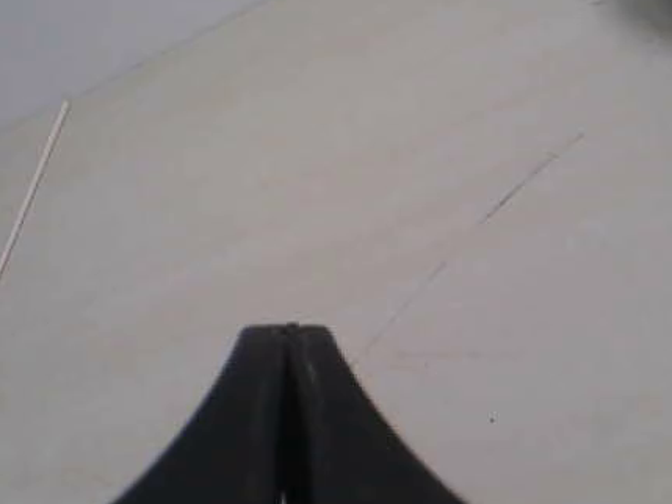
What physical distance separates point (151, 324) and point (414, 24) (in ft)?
0.86

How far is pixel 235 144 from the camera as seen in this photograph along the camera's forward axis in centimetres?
51.8

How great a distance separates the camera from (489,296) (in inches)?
13.12

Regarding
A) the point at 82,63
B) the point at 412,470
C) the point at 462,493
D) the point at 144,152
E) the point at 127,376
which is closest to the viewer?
the point at 412,470

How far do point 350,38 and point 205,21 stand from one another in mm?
183

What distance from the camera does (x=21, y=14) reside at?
638 millimetres

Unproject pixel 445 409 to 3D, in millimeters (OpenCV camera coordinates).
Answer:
(42, 60, 309)

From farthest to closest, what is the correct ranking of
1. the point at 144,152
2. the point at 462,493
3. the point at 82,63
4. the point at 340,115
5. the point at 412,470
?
the point at 82,63 > the point at 144,152 > the point at 340,115 > the point at 462,493 > the point at 412,470

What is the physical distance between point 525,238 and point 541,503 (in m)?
0.12

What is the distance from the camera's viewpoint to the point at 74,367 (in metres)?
0.44

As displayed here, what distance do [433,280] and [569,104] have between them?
0.12 meters

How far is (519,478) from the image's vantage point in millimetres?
278

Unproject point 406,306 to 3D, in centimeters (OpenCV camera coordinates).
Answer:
(3.1, 2.4, 35.2)

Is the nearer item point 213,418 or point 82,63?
point 213,418

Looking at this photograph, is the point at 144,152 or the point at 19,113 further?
the point at 19,113

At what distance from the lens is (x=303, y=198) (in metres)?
0.44

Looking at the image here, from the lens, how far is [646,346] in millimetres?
288

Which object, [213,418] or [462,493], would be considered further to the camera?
[462,493]

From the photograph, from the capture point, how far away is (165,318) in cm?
42.7

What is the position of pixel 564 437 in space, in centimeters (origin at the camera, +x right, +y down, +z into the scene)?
(7.8, 6.3, 28.0)

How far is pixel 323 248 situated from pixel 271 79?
202 millimetres

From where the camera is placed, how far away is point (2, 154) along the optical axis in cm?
70.4

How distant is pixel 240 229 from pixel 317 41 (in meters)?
0.19
